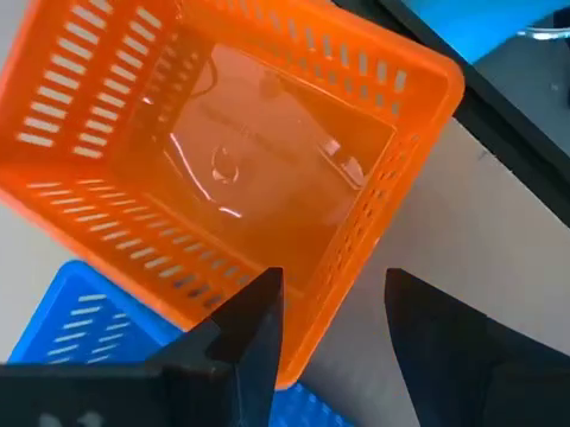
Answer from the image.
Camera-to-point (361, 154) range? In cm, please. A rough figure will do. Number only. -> 18
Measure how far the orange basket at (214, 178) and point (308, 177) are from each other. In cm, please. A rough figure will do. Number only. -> 5
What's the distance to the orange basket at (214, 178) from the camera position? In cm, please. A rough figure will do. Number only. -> 20
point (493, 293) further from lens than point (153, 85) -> no
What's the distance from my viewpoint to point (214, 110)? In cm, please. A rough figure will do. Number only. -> 20
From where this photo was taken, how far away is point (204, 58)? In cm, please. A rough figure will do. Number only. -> 20
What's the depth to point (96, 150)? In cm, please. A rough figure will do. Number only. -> 21
